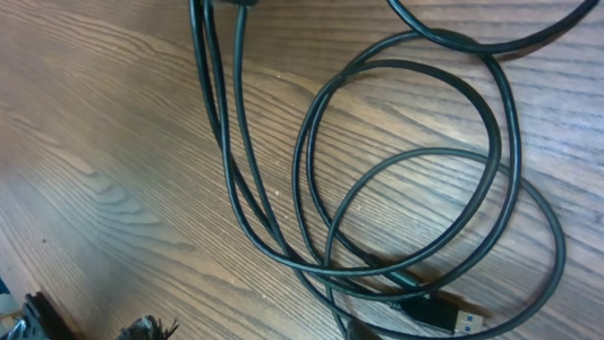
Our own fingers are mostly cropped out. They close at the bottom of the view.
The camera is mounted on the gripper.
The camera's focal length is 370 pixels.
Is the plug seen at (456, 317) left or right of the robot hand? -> right
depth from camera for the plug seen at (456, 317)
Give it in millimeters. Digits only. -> 199
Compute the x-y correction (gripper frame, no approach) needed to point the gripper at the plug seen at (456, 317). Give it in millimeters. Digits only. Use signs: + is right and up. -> (107, -69)
